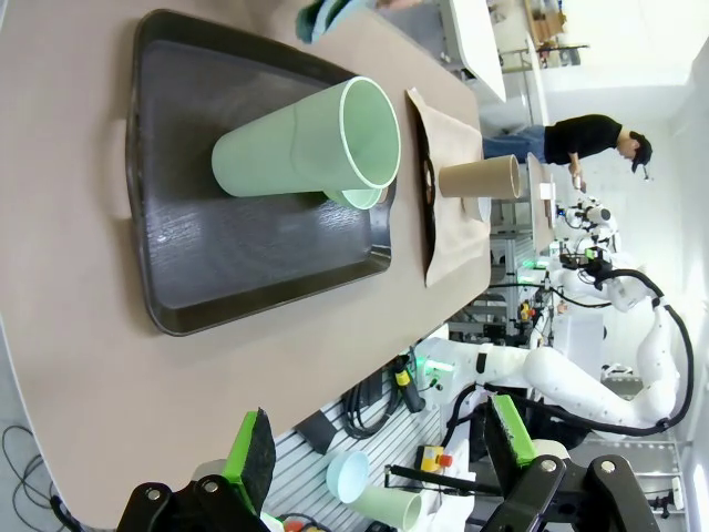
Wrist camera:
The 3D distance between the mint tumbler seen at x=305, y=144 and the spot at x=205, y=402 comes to 25 cm.
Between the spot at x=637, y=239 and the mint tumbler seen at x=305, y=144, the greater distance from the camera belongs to the spot at x=637, y=239.
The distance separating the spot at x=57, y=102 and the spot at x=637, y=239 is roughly 505 cm.
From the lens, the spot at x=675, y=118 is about 340 cm away.
